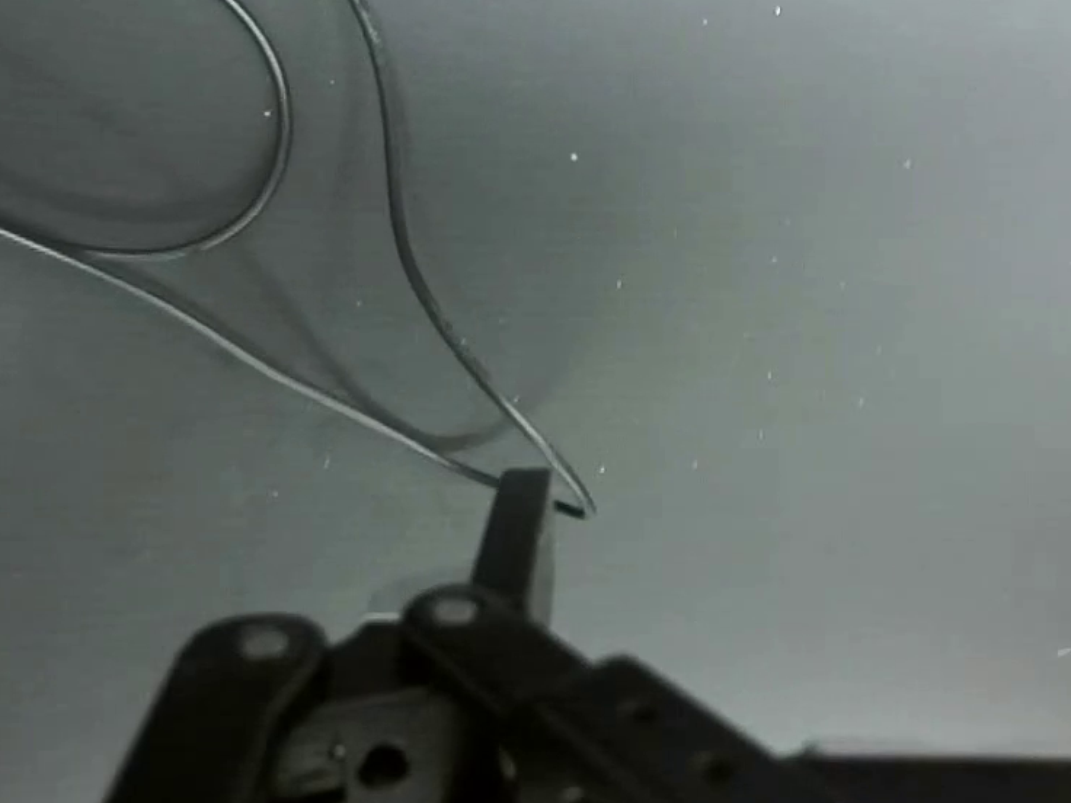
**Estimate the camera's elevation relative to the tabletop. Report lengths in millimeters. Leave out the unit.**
438

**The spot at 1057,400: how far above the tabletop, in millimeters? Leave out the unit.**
0

